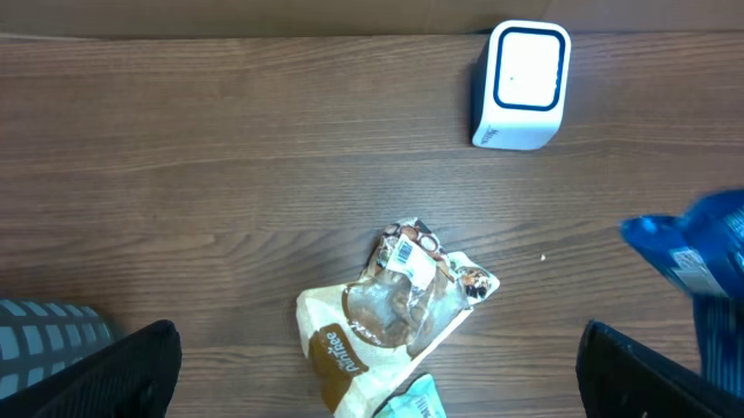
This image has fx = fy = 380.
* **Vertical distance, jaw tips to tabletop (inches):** 13.1
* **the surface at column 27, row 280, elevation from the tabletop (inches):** 0.0
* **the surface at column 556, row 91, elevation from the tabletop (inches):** 2.8
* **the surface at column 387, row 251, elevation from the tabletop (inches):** 1.5
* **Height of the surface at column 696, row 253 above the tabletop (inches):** 8.9
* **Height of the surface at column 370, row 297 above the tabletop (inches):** 1.5
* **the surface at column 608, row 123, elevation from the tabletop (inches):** 0.0
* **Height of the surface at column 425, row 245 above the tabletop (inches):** 1.5
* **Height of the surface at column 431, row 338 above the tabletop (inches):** 0.8
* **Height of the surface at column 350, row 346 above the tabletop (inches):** 1.8
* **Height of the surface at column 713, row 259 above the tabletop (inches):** 9.1
